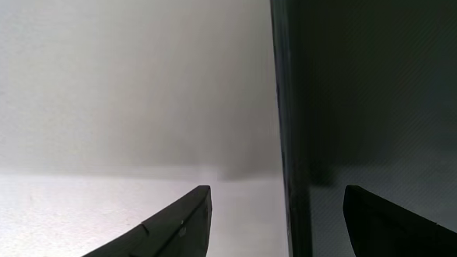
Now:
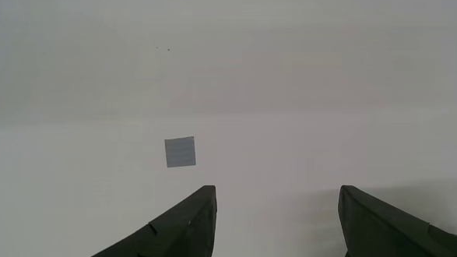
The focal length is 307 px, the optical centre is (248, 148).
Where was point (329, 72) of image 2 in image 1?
out of view
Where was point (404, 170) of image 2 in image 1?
out of view
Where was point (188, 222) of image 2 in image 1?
on the gripper
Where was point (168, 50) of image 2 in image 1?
out of view
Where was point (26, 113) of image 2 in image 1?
out of view
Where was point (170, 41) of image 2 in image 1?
out of view
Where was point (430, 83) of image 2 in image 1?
out of view
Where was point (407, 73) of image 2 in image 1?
out of view
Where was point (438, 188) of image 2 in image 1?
out of view
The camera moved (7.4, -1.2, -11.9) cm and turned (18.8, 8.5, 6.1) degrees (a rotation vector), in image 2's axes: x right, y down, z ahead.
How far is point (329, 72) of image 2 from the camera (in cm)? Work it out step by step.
Match in image 1: out of view, so can't triangulate
Depth by eye ≈ 28.0 cm
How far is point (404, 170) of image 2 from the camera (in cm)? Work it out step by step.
Match in image 1: out of view, so can't triangulate
Depth by eye ≈ 27.8 cm
